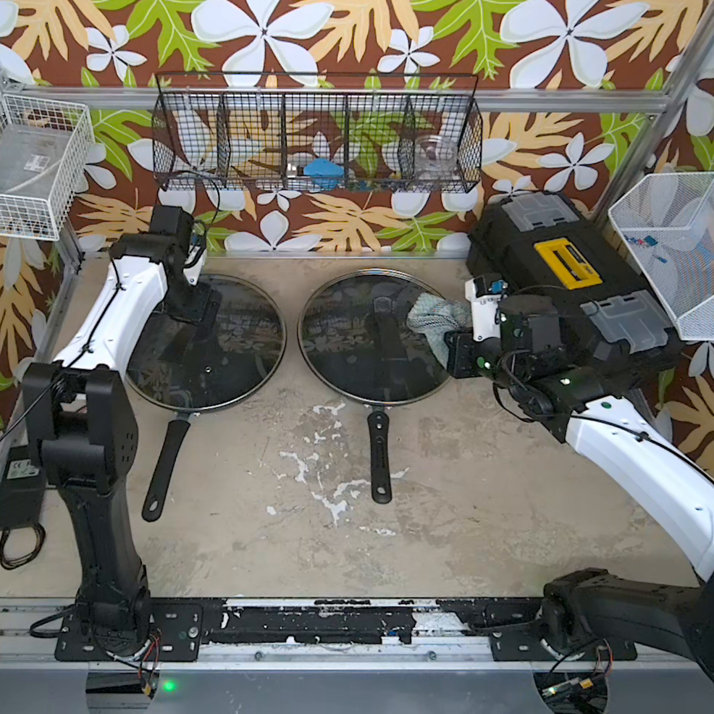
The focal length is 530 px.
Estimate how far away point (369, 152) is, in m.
1.021
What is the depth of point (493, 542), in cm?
83.7
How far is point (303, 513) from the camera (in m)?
0.867
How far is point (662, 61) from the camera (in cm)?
92.2
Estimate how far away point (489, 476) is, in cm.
91.2
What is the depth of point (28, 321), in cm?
107.9
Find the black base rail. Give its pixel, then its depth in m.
(148, 633), 0.696 m
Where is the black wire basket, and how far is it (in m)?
(284, 131), 0.997 m
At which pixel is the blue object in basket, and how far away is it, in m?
(326, 172), 0.962 m
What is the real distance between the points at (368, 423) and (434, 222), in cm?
54.1
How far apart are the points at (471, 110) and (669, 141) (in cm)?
38.9
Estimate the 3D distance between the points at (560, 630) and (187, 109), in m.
0.971
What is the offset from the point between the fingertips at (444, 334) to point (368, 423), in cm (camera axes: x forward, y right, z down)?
4.0, -11.6, 15.1
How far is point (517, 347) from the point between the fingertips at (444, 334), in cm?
20.4
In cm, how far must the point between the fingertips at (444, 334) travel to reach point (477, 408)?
22.5
